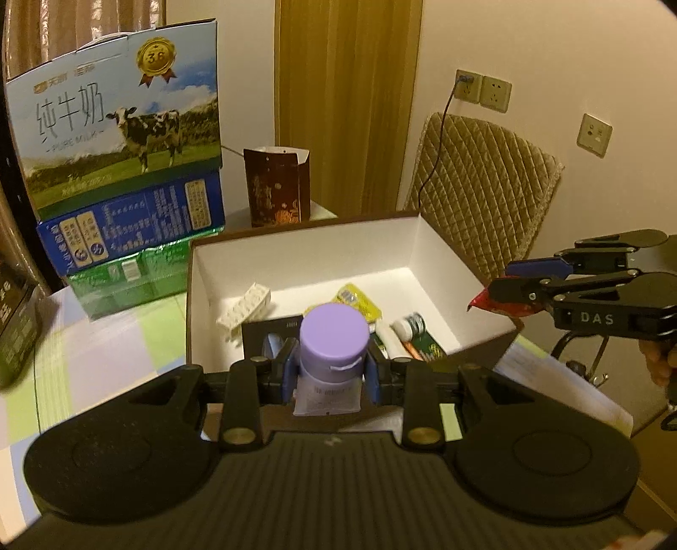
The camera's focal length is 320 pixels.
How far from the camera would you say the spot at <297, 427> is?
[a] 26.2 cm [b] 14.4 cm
[a]
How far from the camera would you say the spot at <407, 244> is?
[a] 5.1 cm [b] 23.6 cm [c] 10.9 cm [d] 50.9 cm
[d]
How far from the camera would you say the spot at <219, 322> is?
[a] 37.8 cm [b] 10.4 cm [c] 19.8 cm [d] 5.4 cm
[a]
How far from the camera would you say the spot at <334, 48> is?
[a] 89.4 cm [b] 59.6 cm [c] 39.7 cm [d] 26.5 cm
[b]
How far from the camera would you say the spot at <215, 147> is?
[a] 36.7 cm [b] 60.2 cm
[a]
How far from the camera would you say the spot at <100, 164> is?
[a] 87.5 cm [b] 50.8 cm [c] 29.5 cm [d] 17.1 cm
[c]
